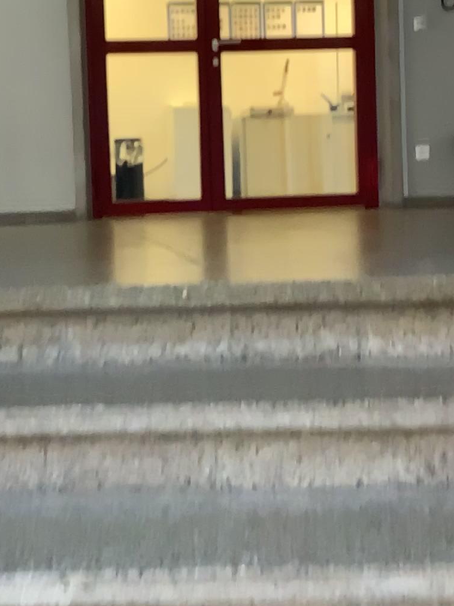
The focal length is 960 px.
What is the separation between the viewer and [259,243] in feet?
8.26

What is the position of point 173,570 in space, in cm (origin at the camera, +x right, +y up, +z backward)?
(-8, -40, -147)

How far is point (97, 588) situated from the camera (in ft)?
4.83

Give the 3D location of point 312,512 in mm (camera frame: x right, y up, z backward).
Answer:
(137, -334, -1601)

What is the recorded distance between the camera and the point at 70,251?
2.71 m

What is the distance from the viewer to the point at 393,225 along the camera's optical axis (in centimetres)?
256

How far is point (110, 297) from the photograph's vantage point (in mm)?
1999

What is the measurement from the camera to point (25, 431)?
69.1 inches

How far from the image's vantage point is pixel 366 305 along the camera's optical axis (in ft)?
6.70

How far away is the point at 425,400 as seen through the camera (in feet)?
5.95

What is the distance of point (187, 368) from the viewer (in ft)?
6.46

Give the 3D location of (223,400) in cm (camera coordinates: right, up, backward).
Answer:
(-1, -18, -183)
